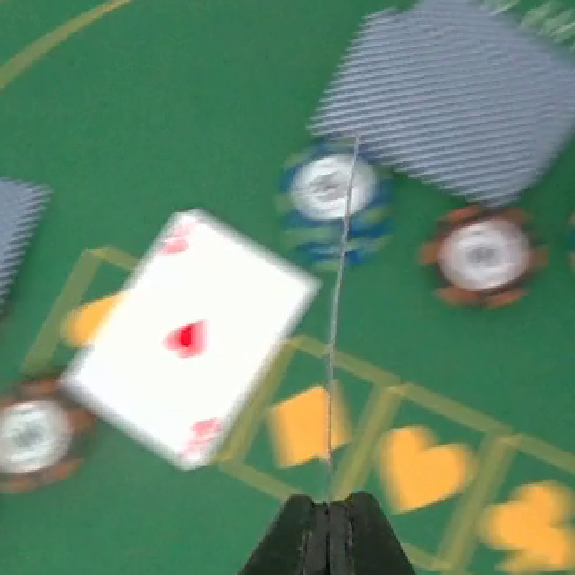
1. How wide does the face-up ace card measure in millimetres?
66
